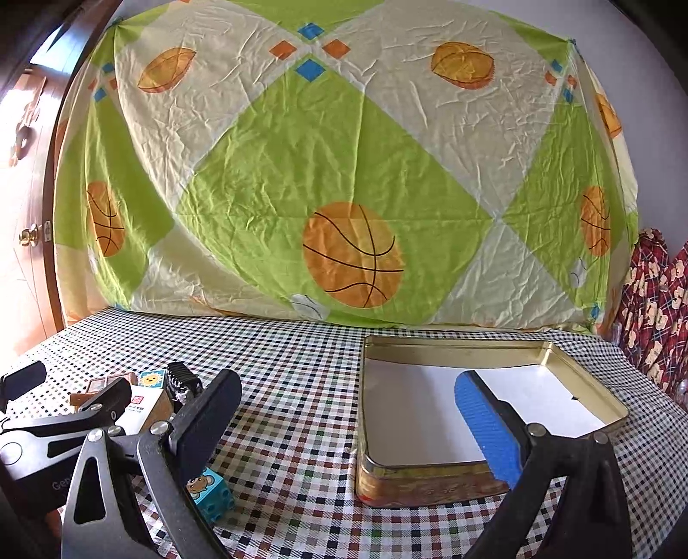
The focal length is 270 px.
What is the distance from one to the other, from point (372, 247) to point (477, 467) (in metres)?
0.321

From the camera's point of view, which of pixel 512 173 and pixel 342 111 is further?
pixel 512 173

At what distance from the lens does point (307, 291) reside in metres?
0.408

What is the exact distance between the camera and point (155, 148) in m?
0.321

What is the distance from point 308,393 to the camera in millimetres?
279

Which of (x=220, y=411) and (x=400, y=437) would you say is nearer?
(x=220, y=411)

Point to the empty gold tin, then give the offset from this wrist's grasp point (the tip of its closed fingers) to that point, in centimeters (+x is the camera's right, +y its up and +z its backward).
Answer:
[430, 477], offset (5.1, -7.7, -0.2)

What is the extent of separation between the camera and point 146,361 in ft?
0.928

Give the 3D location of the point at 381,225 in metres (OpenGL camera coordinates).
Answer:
(0.051, 0.104, -0.380)

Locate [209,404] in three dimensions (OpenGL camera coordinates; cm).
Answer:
(-4.7, -3.7, -7.6)

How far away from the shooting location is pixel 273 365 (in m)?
0.328

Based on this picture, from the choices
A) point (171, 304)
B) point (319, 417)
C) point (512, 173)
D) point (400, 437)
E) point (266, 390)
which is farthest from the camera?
point (171, 304)

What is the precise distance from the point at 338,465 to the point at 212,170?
424mm

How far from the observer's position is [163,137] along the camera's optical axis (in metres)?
0.316

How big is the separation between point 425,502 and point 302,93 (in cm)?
50.8

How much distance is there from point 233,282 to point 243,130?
25.5 centimetres

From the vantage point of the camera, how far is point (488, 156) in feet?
1.149

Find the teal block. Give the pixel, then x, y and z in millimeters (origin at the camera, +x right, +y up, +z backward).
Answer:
(211,495), at (-80, -118, -108)

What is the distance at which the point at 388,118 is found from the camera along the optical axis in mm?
334
